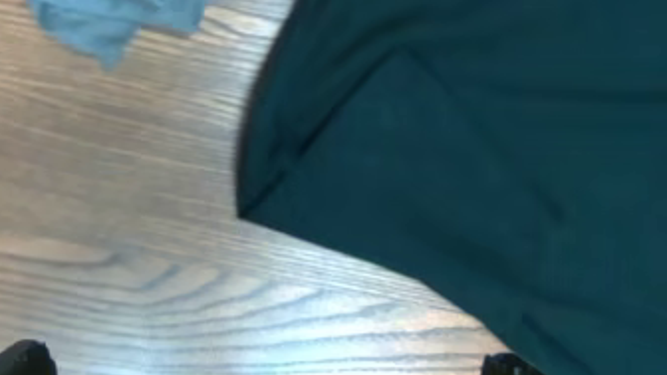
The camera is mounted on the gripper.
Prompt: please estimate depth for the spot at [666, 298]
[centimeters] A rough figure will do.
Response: 46cm

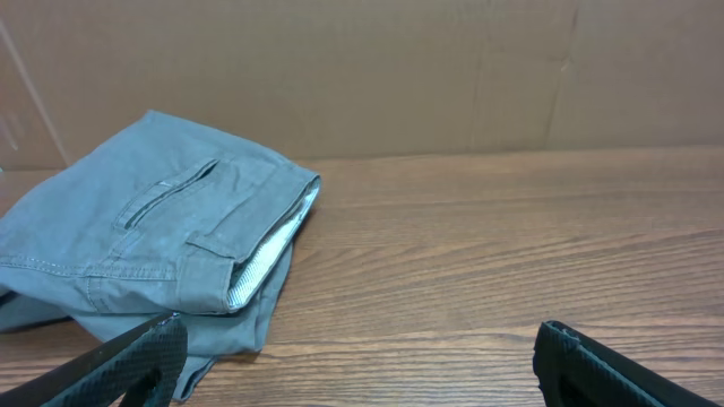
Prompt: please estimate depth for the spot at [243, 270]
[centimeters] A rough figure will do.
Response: 31cm

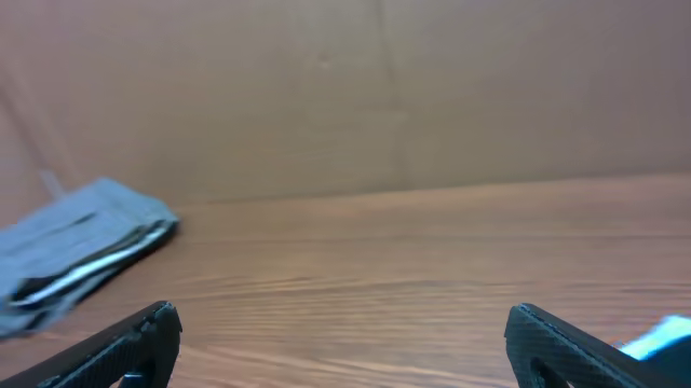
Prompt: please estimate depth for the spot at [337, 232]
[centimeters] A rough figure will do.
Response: 55cm

